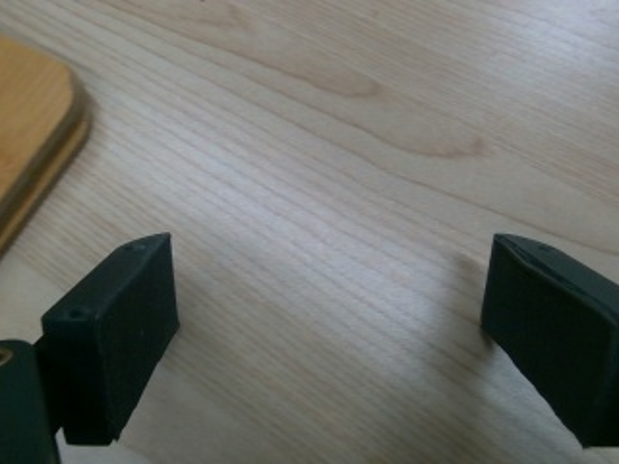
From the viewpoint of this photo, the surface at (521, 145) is 118 millimeters away.
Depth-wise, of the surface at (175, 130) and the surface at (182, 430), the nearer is the surface at (182, 430).
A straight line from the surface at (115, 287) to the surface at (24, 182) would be 60 millimeters long.
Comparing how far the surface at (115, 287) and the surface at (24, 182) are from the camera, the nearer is the surface at (115, 287).
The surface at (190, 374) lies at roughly 99 millimeters from the camera.
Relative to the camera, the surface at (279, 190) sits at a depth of 113 millimeters.
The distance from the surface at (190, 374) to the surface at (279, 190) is 51 millimeters.
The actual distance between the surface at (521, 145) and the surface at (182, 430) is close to 114 millimeters.
